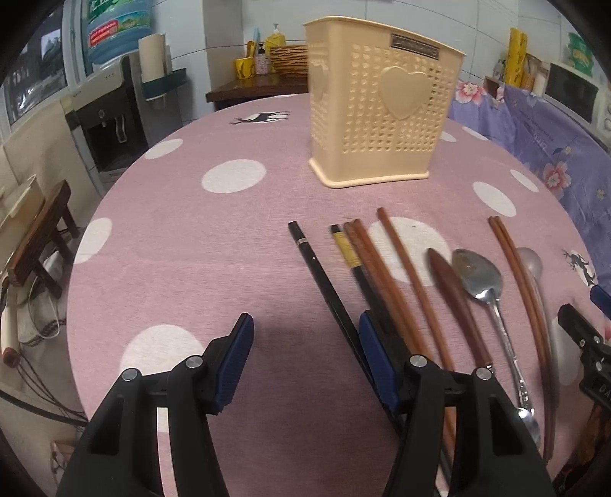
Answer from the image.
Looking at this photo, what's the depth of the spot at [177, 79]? Close to 0.529 m.
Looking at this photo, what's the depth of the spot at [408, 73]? Close to 0.133 m.
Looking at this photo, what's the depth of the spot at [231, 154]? Close to 0.267 m.
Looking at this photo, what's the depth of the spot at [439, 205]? Close to 0.204 m.
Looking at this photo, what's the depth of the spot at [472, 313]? Close to 0.130 m.
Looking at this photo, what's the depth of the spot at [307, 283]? Close to 0.149 m.
